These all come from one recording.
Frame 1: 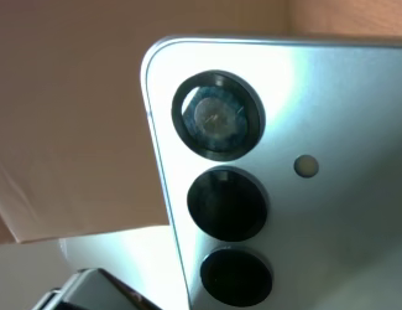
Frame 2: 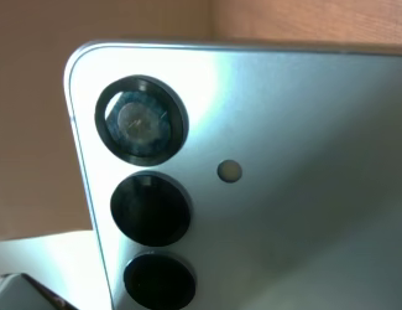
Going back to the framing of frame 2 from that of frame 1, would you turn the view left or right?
right
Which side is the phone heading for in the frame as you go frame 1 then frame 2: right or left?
left
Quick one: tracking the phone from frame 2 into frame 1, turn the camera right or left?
right
